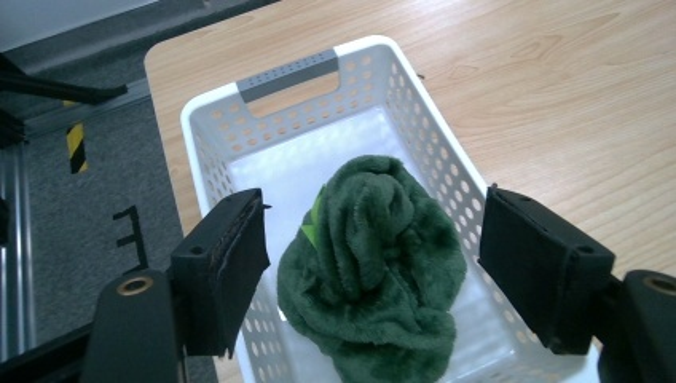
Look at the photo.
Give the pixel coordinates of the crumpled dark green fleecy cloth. (375, 280)
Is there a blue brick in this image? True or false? False
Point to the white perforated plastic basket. (287, 75)
